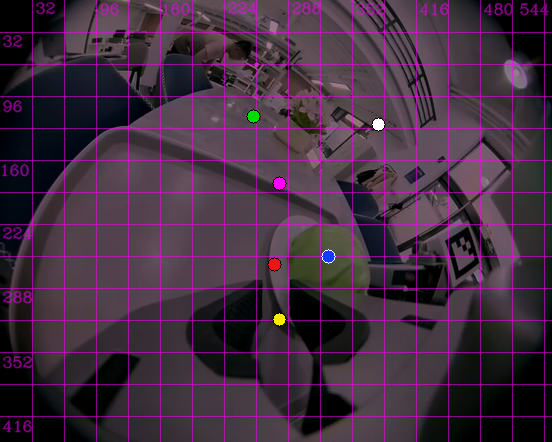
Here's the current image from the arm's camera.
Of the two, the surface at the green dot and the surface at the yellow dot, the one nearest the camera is the surface at the yellow dot.
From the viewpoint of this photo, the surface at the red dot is 12.4 cm away.
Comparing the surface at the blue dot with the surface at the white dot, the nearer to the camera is the surface at the blue dot.
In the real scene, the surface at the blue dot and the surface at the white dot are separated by 537.5 cm, point to point.
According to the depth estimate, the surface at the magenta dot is 26.5 cm from the camera.
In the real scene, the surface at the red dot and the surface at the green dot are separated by 53.2 cm, point to point.
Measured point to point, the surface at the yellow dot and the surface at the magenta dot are 23.3 cm apart.
